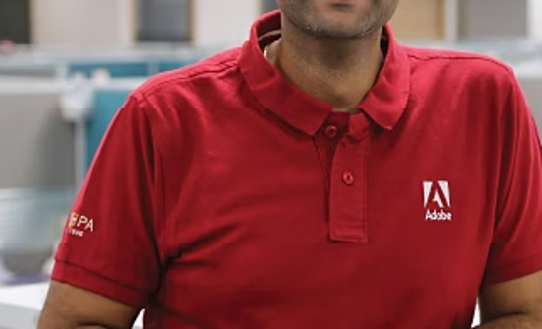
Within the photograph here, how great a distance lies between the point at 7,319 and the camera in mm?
2263

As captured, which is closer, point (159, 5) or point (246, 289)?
point (246, 289)

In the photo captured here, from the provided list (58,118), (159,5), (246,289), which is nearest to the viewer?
(246,289)

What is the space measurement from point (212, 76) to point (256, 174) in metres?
0.12

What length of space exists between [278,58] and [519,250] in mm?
331

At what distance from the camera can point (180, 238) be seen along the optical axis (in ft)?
5.07

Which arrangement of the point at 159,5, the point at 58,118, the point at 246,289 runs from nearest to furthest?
1. the point at 246,289
2. the point at 58,118
3. the point at 159,5

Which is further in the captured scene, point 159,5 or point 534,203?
point 159,5

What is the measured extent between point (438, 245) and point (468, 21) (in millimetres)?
16382

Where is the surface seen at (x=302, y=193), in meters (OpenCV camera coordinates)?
(0.03, 0.03, 1.53)

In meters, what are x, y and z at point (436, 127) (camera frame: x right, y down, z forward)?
(0.17, -0.04, 1.59)

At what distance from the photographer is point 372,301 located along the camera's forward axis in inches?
60.5

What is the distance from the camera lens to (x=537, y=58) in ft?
34.6

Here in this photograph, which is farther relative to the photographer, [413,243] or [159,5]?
[159,5]

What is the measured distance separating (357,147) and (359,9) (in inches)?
5.7

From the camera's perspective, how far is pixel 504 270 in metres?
1.63

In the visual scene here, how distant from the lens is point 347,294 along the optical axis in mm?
1529

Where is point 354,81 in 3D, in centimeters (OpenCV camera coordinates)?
(9, -9, 158)

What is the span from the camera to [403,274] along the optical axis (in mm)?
1539

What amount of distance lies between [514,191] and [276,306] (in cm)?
29

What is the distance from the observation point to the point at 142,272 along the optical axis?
156 cm

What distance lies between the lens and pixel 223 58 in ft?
5.36

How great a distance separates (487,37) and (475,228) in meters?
16.4
